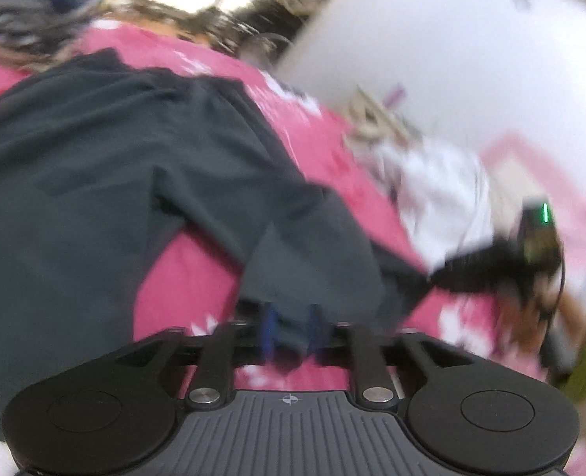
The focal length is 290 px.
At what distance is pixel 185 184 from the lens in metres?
0.28

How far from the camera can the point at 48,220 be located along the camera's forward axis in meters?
0.17

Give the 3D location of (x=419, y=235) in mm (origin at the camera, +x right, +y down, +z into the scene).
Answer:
(272, -6, 592)

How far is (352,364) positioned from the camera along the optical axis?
3.01 inches

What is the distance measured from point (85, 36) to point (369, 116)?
4.567 ft

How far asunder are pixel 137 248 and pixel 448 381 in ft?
0.75

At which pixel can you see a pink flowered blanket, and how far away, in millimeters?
(188,270), 241 millimeters

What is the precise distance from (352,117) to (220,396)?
5.715 ft

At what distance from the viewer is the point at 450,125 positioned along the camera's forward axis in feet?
4.78

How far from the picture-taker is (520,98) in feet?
3.60

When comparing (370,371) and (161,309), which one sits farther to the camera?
(161,309)

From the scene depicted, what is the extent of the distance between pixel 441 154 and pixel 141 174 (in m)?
0.68

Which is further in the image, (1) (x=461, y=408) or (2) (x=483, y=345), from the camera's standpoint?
(2) (x=483, y=345)

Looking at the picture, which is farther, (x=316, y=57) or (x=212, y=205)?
(x=316, y=57)

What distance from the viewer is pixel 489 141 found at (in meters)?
1.29

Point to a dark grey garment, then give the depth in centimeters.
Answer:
(94, 172), 22.6 centimeters

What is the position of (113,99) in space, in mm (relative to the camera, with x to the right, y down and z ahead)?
(-228, -178, 293)

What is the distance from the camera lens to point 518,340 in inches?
8.51

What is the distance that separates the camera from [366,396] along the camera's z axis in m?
0.06
